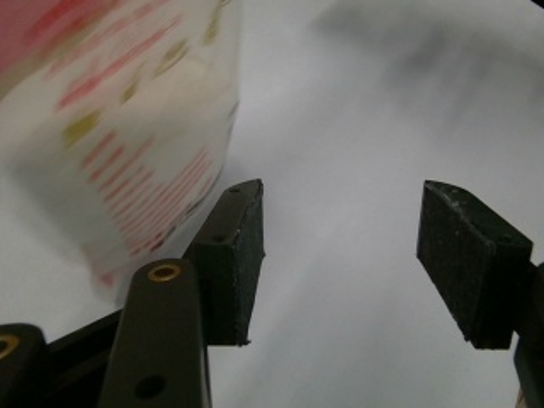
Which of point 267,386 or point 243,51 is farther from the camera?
point 243,51

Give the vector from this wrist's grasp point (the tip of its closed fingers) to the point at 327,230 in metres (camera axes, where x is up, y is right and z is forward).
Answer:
(-0.015, 0.016, 0.128)

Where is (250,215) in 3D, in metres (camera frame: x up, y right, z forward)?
(-0.003, -0.005, 0.095)

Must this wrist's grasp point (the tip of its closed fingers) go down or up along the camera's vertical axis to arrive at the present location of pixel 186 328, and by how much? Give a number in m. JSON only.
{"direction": "down", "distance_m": 0.017}

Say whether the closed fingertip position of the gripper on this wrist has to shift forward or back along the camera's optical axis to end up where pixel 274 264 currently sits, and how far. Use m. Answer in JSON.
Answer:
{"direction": "forward", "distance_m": 0.112}

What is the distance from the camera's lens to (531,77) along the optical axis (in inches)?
14.07

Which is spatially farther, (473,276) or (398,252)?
(398,252)

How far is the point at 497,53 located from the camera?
1.190 feet

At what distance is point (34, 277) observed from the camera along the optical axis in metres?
0.195

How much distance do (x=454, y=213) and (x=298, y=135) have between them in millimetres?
194

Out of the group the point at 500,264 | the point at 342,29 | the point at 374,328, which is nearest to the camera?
the point at 500,264

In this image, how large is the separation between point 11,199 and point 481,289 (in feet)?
0.755

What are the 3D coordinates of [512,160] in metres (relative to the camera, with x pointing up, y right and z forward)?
(0.038, 0.209, 0.301)

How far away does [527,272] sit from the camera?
0.224ft

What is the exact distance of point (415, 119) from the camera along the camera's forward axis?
11.75 inches

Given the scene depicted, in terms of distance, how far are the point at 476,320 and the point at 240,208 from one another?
5.9 centimetres

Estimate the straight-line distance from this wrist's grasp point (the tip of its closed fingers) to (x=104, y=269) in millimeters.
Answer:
117

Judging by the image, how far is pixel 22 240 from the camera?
202mm

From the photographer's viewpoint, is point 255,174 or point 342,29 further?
point 342,29

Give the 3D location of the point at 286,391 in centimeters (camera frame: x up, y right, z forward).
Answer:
(-9.8, 0.8, 19.2)

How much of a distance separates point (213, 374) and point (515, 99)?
359 mm

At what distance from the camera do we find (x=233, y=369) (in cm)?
19.2

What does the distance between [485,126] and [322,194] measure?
180 mm

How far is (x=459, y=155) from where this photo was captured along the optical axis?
29.1cm

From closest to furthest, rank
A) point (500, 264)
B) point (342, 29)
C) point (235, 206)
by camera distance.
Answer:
point (500, 264)
point (235, 206)
point (342, 29)

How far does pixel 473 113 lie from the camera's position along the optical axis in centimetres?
31.6

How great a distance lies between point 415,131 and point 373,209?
0.291 ft
